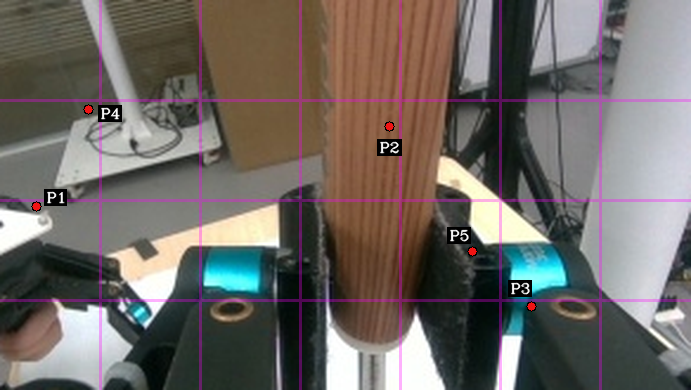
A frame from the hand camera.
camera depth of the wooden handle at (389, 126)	7.9 cm
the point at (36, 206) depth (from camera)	197.1 cm
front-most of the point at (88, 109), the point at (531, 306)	the point at (531, 306)
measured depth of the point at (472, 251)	8.1 cm
